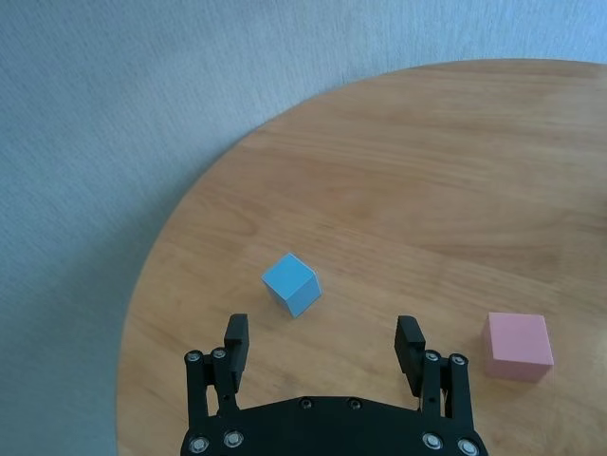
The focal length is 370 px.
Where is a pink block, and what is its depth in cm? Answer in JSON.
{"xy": [519, 351], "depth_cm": 21.0}
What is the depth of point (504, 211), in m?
0.309
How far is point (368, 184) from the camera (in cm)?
36.5
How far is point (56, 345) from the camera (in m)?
0.504
